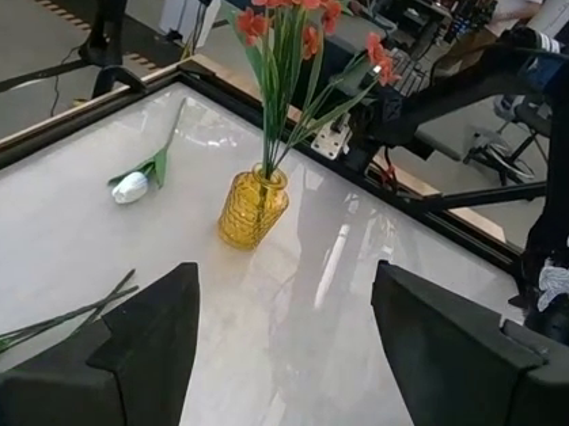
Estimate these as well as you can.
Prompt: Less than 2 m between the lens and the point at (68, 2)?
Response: no

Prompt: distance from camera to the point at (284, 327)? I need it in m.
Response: The point at (284, 327) lies at roughly 0.5 m from the camera.

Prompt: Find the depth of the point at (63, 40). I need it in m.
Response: The camera's distance to the point at (63, 40) comes out to 2.5 m.

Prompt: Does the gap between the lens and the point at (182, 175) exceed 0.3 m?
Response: yes

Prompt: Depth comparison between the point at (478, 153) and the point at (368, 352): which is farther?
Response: Depth comparison of the point at (478, 153) and the point at (368, 352): the farther is the point at (478, 153).

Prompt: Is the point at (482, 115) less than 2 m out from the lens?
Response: no

